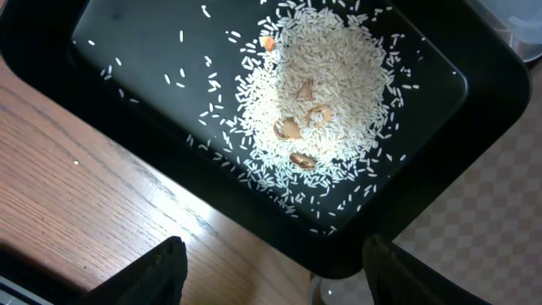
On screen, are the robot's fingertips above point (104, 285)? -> yes
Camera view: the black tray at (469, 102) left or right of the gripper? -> right
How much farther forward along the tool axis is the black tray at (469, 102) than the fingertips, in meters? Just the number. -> 0.125
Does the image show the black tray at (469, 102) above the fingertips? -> yes
